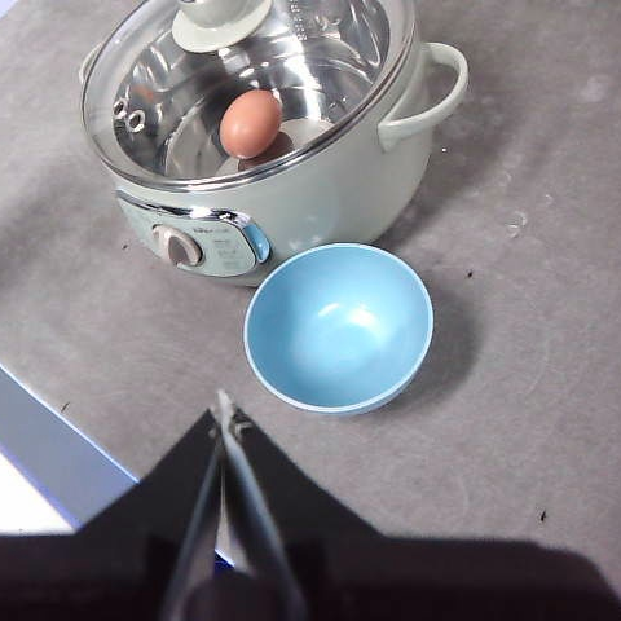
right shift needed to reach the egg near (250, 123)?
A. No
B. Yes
B
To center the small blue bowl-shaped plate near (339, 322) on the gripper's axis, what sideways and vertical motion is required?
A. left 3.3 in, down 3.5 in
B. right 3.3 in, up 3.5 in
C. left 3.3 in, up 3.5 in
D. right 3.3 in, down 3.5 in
D
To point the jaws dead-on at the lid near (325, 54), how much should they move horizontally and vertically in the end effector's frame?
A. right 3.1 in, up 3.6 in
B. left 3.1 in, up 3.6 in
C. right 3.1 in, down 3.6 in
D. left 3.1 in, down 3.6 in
A
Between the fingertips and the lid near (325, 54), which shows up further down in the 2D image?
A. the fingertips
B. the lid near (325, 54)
A
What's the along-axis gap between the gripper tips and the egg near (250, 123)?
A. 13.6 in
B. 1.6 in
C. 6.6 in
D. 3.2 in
A
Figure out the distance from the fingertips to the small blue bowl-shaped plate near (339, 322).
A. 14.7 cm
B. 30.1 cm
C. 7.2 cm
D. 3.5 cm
B
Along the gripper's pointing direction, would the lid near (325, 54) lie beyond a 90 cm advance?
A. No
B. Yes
A
